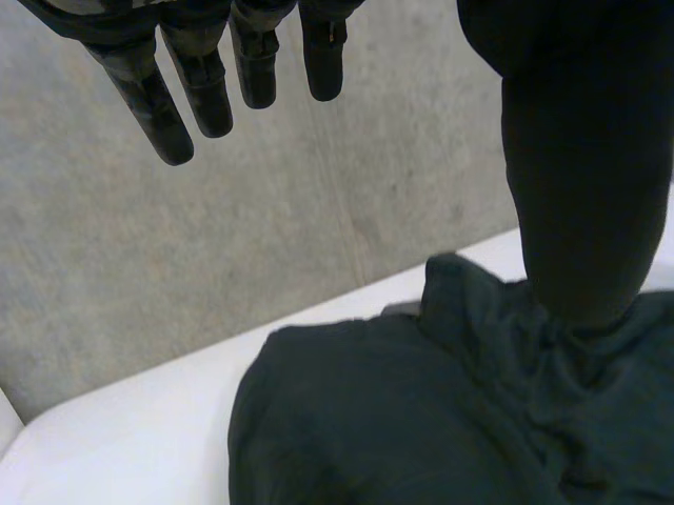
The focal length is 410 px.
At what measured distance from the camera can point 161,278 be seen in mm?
640

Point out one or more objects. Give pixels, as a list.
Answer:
- shorts (421, 422)

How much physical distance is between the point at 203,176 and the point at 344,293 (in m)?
0.31

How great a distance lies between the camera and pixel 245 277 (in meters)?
0.68

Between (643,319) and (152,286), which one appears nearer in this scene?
(643,319)

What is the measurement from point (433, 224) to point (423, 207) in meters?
0.04

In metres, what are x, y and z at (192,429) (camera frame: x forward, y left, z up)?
(0.500, 0.177, -0.212)

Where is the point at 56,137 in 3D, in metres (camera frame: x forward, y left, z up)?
(0.559, 0.384, 0.162)

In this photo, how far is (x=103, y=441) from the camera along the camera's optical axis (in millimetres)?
515

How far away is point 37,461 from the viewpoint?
20.14 inches

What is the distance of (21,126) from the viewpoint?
545 millimetres

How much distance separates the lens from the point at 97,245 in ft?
1.98

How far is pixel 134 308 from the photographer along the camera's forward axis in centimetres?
63.8

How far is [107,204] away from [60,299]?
6.23 inches

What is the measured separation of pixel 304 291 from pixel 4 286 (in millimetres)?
437

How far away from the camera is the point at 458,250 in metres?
0.79
